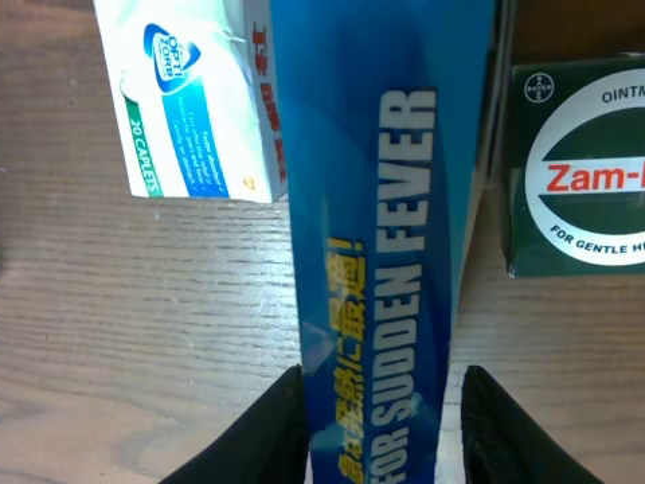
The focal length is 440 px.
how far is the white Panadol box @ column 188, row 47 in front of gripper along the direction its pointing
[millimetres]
about 57mm
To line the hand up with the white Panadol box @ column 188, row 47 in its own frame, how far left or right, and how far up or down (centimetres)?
left 5.4cm / up 7.0cm
